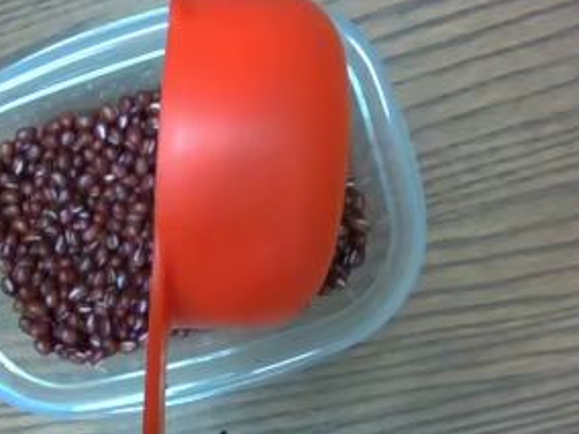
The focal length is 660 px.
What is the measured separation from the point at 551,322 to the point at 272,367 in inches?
5.34

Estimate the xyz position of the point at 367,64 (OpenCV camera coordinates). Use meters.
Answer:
(0.022, -0.045, 0.205)

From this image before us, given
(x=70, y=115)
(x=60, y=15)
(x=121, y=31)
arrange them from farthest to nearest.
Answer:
(x=60, y=15), (x=70, y=115), (x=121, y=31)

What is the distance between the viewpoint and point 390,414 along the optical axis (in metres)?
0.284

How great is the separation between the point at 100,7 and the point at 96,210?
0.297 ft

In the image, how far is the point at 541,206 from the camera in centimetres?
28.5

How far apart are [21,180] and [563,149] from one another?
0.212m

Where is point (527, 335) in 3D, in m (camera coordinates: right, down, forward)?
(0.094, 0.049, 0.286)

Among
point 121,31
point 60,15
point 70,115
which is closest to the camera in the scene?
point 121,31

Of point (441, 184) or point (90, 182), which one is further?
point (441, 184)

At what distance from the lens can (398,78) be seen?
28.0 cm

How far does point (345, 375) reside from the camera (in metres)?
0.282

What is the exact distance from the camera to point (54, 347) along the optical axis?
23.0 cm

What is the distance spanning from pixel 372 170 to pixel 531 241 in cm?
9.6

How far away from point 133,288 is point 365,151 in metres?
0.096

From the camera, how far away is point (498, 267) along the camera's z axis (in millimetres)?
284

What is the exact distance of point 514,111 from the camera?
11.15 inches

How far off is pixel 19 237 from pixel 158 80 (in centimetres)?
7.7

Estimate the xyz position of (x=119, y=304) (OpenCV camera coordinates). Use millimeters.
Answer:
(-63, 33, 239)

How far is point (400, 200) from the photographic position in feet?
0.692

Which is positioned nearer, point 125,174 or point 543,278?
point 125,174

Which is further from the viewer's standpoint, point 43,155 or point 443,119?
point 443,119

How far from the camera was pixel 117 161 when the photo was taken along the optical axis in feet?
0.800
